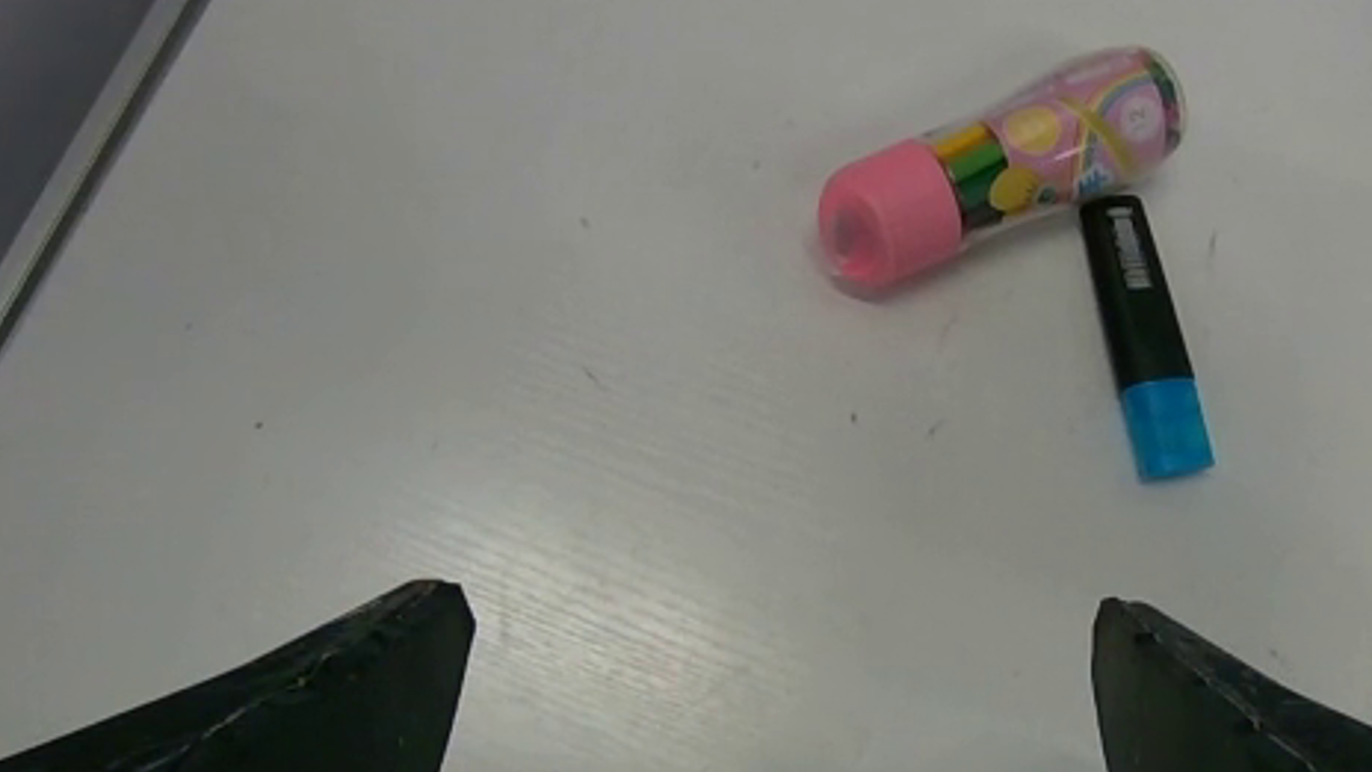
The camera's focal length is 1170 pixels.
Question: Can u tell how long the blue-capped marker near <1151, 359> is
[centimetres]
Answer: About 10.4 cm, I think.

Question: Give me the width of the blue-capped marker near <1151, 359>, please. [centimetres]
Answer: I'd put it at 2.6 cm.

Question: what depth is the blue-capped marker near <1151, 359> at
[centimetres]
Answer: It's about 40.5 cm away.

